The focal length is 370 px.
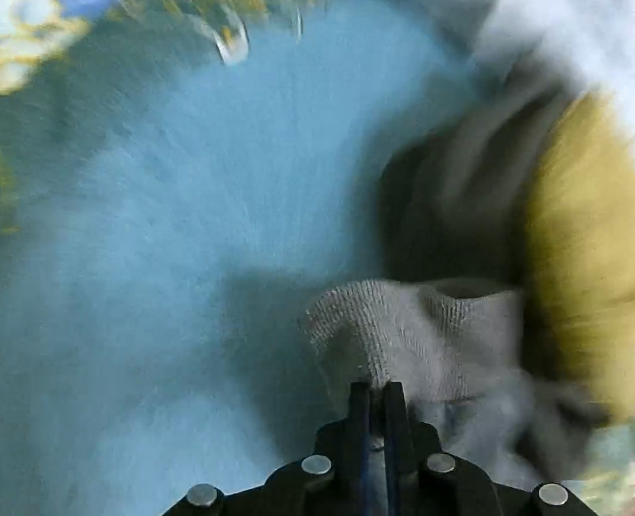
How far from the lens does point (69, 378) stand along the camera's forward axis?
0.507 feet

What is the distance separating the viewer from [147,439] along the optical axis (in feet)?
0.549

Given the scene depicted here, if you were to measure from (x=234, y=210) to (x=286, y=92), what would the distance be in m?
0.081

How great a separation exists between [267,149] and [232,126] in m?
0.025

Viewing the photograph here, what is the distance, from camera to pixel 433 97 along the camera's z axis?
0.828 ft

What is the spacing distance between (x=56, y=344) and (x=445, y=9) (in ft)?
1.248

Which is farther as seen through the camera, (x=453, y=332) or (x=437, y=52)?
(x=437, y=52)

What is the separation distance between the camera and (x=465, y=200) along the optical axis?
163 millimetres

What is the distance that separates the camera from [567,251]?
13.9 centimetres

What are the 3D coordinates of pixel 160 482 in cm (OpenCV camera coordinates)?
(-9.5, 12.3, 16.6)

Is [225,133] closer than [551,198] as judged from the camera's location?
No

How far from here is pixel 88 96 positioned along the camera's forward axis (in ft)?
0.536

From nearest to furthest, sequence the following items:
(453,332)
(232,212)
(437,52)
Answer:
(453,332) → (232,212) → (437,52)

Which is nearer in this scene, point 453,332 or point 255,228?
point 453,332

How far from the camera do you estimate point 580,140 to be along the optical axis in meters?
0.147

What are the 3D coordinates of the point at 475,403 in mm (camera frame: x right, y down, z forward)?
(63, 58, 129)

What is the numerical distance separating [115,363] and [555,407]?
231mm

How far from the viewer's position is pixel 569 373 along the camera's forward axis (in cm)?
14.3

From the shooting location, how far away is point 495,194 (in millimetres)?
154

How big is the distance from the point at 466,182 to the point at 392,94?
10.9cm

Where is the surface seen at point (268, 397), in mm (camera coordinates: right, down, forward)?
(-28, 75, 189)

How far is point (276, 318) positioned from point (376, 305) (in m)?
0.079

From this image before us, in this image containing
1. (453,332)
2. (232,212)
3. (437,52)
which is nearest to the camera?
(453,332)
